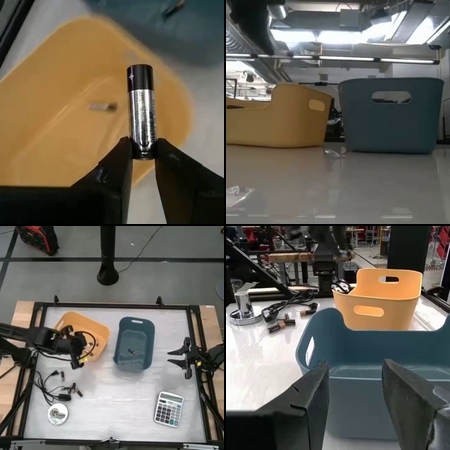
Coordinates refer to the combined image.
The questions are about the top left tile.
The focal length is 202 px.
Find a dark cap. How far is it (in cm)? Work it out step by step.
Position in the image: (140, 78)
Endpoints: (127, 78), (152, 76)
Span in the image = √((152 - 127)² + (78 - 76)²) = 25 px
Real span ≈ 1.3 cm
Depth = focal length × real span / span in the image = 202 × 1.3 / 25 = 10.5 cm
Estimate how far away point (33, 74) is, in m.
0.24
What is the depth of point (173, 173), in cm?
7.1
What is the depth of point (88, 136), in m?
0.32
